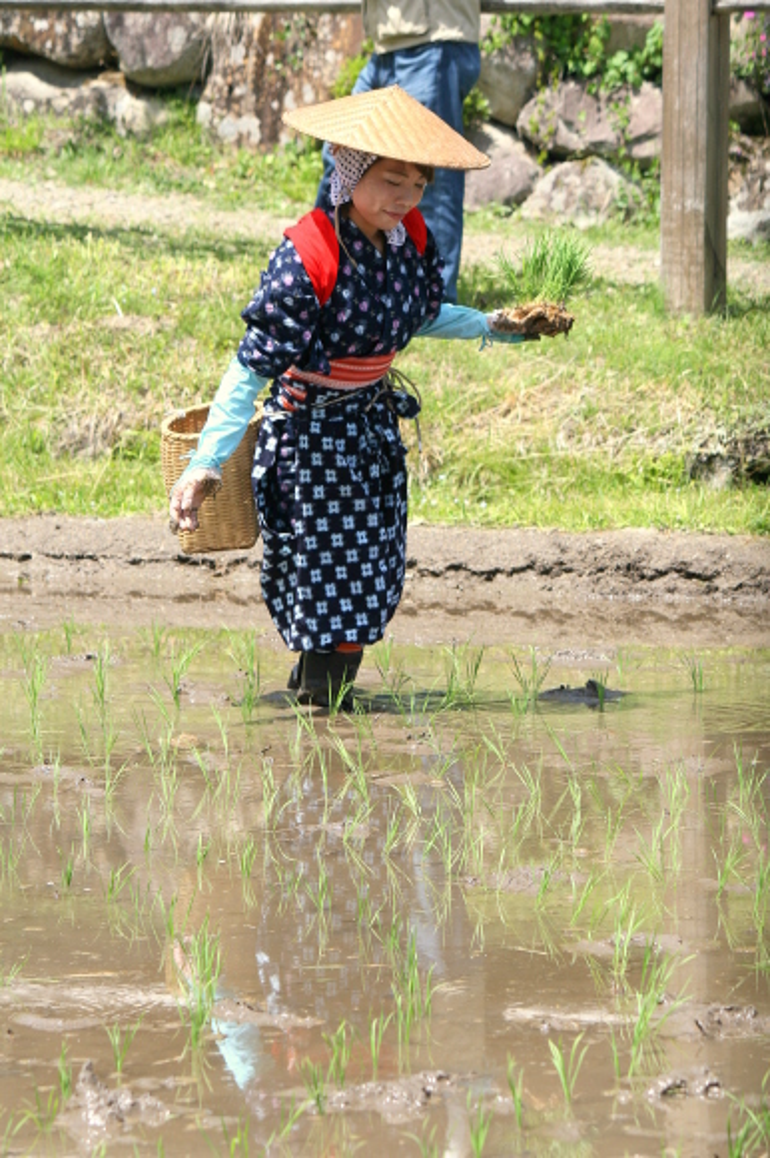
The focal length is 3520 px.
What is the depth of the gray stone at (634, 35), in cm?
2128.1
